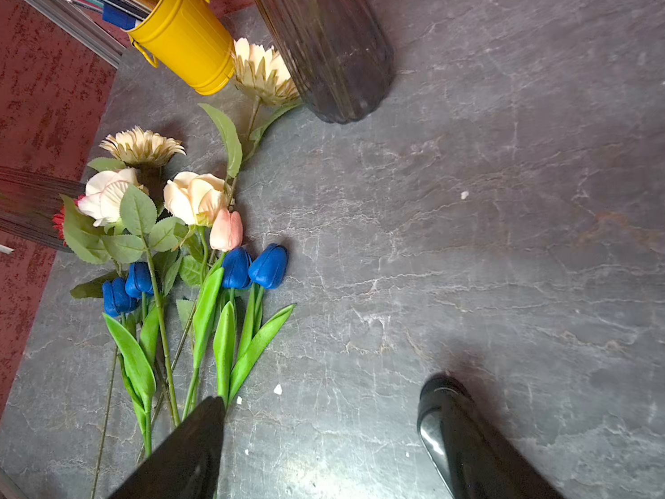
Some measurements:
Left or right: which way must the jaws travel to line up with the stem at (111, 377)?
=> left
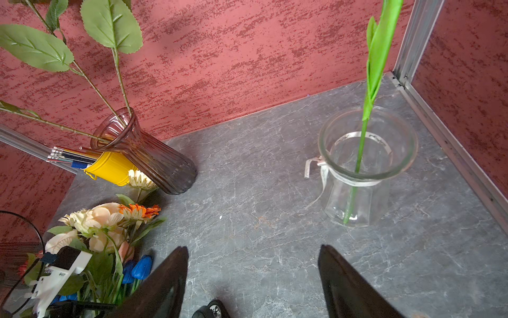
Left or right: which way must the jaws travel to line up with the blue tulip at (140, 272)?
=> left
